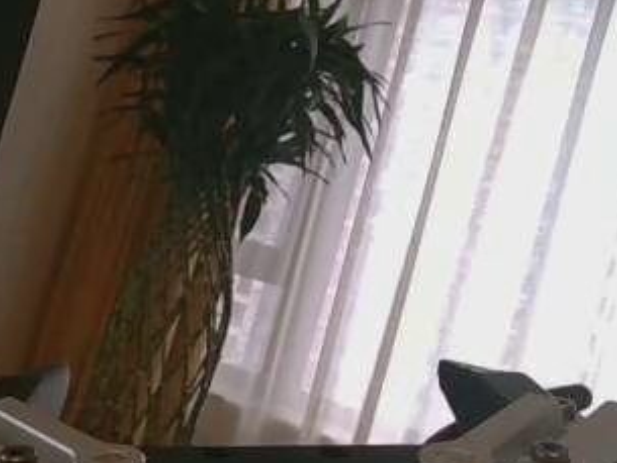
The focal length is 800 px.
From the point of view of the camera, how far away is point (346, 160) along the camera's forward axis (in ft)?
8.776

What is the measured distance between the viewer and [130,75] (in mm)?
2642

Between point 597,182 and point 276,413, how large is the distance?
122.0 cm

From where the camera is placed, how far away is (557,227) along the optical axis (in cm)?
245.3

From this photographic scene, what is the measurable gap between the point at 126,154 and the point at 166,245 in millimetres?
780

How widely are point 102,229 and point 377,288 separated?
956mm

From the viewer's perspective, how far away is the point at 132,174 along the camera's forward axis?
2.701 m

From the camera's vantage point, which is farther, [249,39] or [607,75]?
[607,75]

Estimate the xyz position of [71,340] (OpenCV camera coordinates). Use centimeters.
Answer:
(-81.4, 37.5, 268.2)

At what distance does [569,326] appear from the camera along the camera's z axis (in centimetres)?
241.5

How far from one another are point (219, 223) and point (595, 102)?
48.11 inches

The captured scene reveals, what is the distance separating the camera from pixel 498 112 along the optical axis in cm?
253.8

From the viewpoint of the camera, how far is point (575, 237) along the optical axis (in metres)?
2.438

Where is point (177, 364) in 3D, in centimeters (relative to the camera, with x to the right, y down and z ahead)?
(-31.3, 31.4, 187.7)

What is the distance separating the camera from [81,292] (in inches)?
106.18

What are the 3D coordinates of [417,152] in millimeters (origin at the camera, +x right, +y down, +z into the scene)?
(342, -255, 2596)

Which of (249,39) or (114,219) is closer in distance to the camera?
(249,39)

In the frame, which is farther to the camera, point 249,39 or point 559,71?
point 559,71

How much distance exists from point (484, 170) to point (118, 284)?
1249 mm

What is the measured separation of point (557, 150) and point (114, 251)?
4.787ft

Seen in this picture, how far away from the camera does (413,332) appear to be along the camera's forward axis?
2530mm
